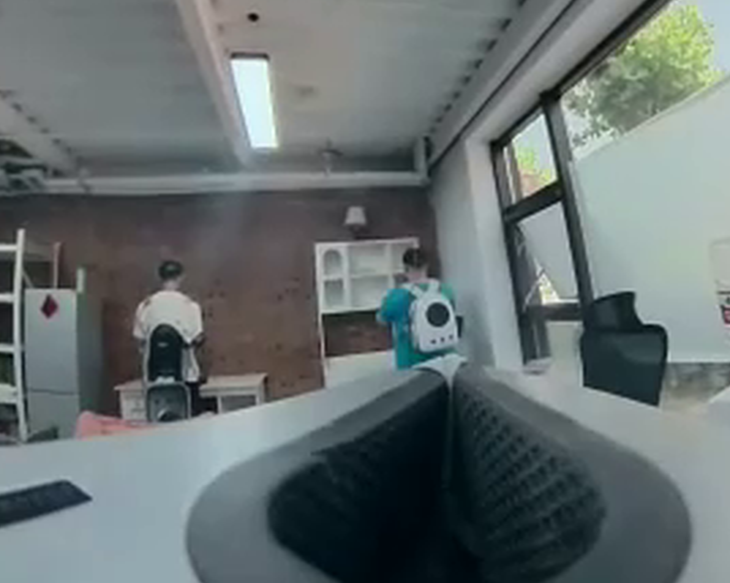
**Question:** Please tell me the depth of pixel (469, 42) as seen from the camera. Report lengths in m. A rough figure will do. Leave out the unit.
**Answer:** 2.6

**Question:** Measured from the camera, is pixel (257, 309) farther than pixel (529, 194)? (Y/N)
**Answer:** Y

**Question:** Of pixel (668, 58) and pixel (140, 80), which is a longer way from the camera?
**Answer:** pixel (140, 80)

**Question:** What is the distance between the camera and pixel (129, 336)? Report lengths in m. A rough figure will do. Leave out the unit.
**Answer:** 4.5

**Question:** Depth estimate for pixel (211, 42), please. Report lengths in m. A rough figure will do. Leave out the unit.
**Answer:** 2.2

